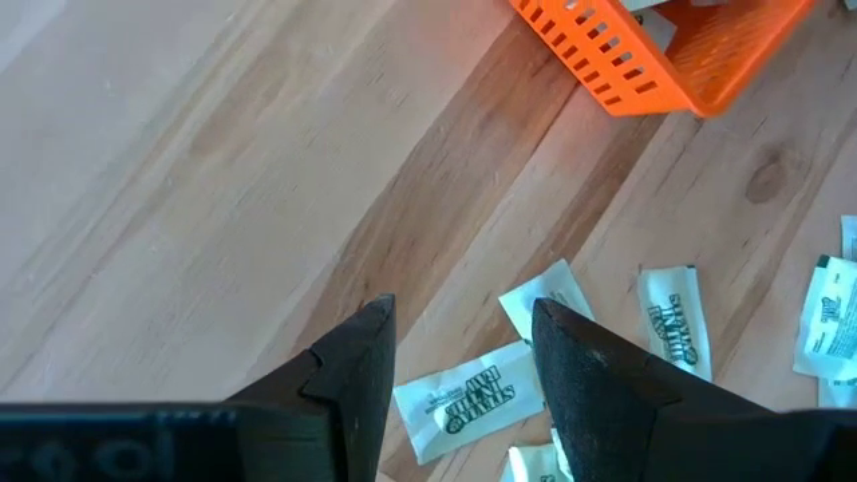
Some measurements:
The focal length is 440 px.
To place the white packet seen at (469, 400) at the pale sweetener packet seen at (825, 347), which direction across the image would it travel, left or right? right
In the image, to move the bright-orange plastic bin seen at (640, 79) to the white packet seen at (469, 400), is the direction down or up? down
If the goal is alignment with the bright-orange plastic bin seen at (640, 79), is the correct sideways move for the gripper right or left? right
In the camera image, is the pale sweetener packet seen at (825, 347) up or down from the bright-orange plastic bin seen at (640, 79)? down
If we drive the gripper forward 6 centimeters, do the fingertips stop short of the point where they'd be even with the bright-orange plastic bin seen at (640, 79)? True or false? true
